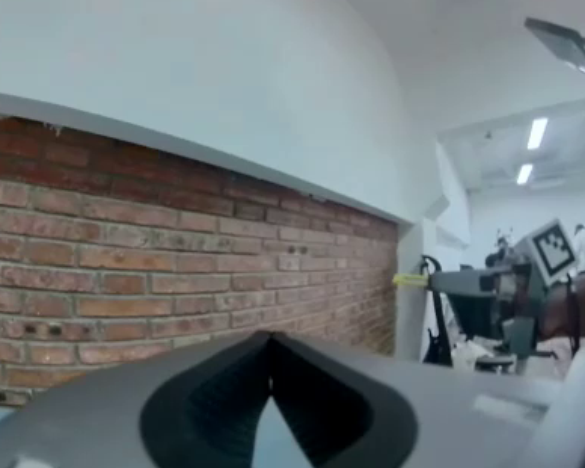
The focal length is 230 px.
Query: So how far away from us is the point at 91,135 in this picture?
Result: around 39.0 cm
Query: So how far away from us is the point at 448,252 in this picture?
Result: around 337.7 cm
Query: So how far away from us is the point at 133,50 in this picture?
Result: around 34.2 cm
